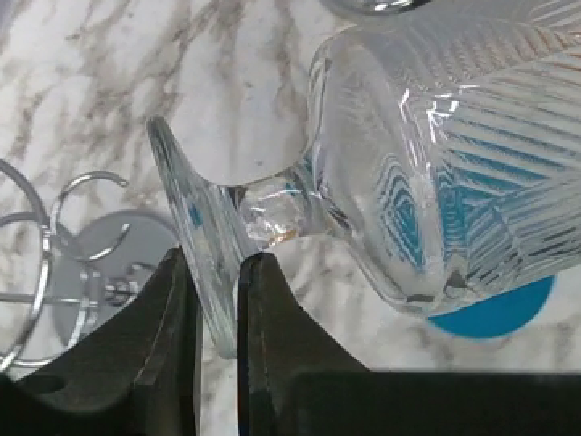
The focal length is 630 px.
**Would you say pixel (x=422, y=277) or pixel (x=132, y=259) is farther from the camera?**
Pixel (x=132, y=259) is more distant.

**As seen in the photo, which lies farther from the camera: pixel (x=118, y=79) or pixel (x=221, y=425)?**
Pixel (x=118, y=79) sits farther back.

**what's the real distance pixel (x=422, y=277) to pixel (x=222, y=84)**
Around 47.6 cm, point to point.

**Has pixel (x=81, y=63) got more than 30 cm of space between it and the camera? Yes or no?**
yes

